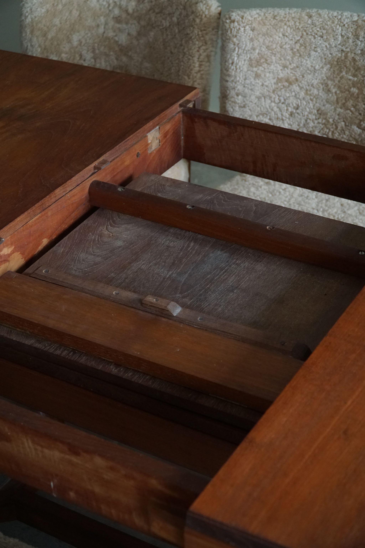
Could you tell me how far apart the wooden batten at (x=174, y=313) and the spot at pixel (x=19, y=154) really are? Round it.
about 0.5 metres
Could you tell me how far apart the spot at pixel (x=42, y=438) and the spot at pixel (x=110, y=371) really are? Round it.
about 0.2 metres
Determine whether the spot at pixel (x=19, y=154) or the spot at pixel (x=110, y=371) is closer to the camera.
the spot at pixel (x=110, y=371)
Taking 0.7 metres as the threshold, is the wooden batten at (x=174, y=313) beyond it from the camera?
yep
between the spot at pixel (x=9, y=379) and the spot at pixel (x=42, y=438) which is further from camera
the spot at pixel (x=9, y=379)
